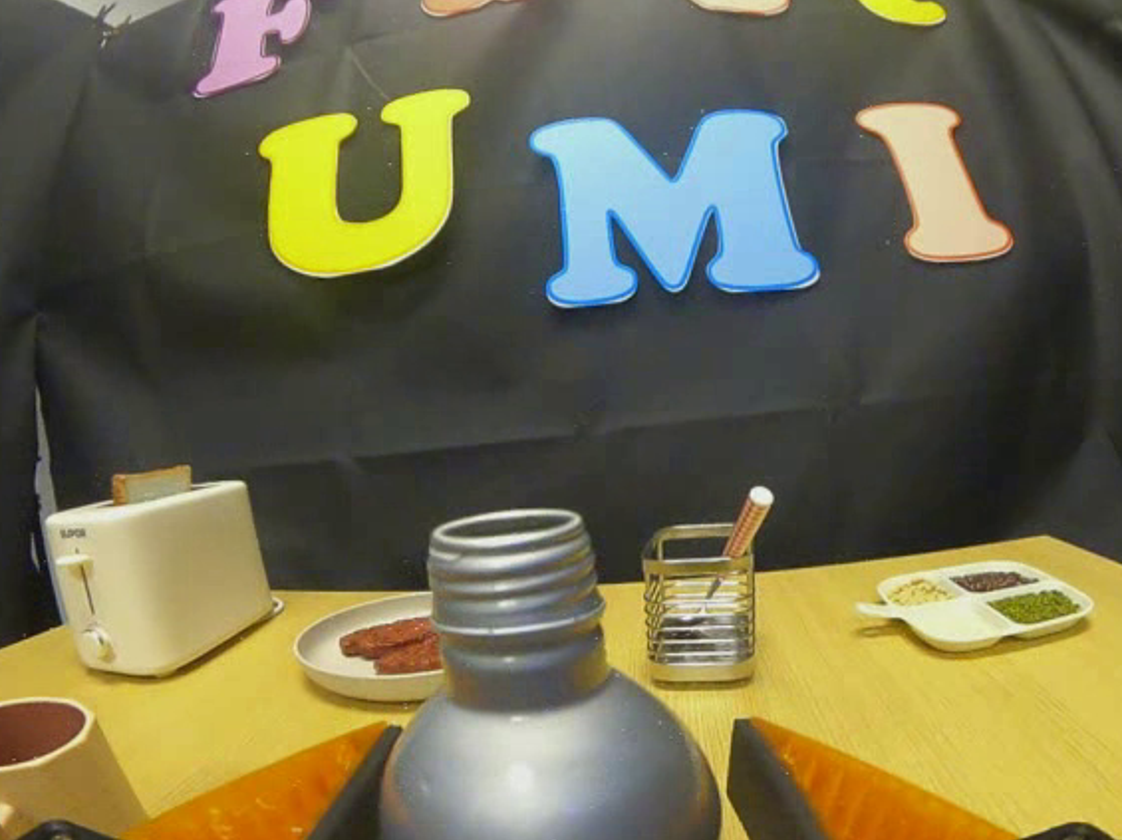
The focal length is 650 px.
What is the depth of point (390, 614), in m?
0.52
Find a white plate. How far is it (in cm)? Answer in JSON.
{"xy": [334, 670], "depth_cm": 41.6}
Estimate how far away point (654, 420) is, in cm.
72.6
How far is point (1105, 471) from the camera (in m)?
0.62
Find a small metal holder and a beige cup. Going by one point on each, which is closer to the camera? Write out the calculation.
Small metal holder: pixel (696, 594), depth ≈ 39.8 cm
Beige cup: pixel (34, 733), depth ≈ 17.9 cm
Comparison: 17.9 < 39.8
Closer: beige cup
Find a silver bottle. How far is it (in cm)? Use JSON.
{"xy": [547, 779], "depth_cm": 9.8}
